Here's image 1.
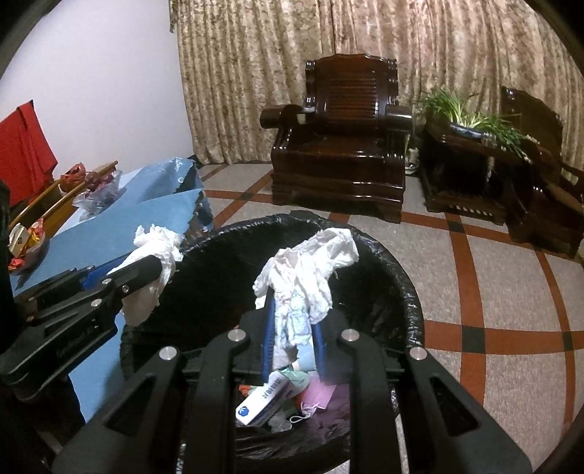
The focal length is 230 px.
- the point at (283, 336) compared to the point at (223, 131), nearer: point at (283, 336)
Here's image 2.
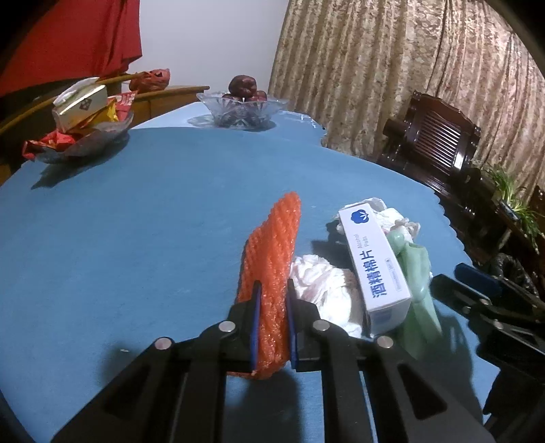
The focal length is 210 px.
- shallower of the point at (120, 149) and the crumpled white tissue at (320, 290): crumpled white tissue at (320, 290)
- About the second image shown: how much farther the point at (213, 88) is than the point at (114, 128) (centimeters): 122
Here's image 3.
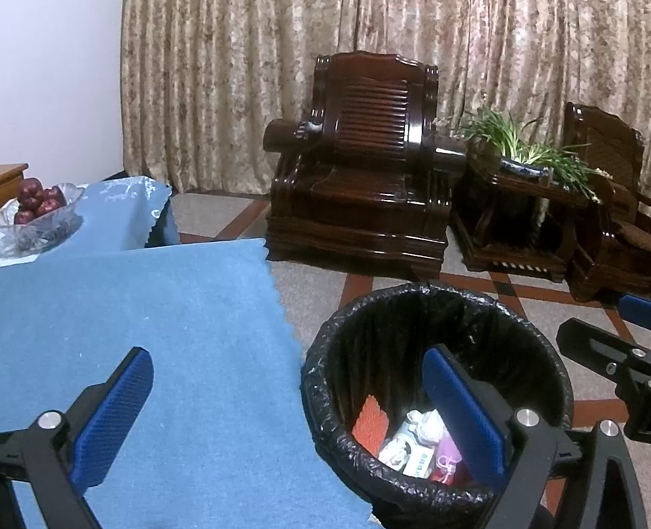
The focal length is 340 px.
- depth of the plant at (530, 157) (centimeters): 136
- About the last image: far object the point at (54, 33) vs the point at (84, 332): point at (54, 33)
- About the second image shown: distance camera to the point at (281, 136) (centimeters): 50
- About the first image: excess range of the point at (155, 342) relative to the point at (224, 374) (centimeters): 17
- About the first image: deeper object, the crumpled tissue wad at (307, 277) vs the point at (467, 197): point at (467, 197)
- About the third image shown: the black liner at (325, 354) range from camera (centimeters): 37
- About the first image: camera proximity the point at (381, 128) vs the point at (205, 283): point at (205, 283)
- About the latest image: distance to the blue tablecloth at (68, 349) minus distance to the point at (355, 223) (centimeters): -104
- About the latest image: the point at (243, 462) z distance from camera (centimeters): 27
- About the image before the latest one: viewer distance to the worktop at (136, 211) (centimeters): 21
